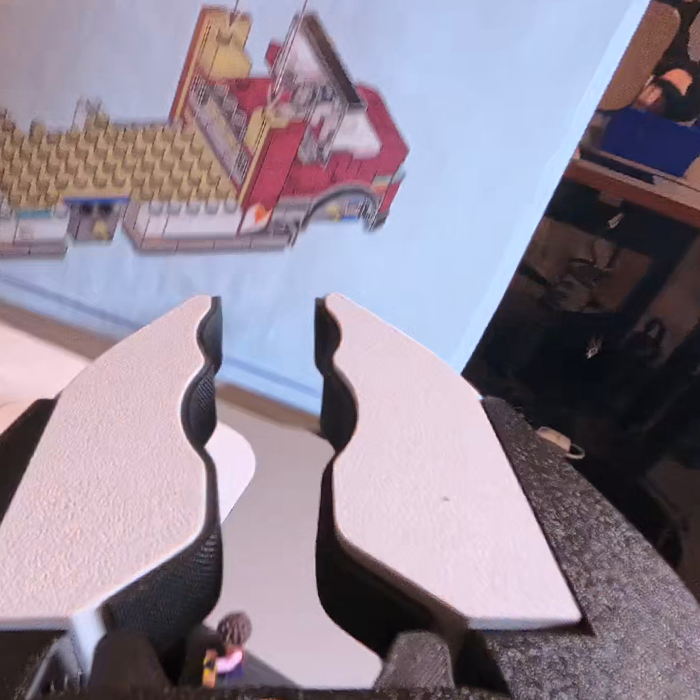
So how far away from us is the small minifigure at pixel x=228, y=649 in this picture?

23.7 cm

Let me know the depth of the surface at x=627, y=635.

6.7 cm

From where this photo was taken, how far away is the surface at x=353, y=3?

13.4 cm

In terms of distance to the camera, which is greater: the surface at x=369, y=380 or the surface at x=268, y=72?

the surface at x=268, y=72

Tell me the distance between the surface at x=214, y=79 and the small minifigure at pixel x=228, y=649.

21.8 cm

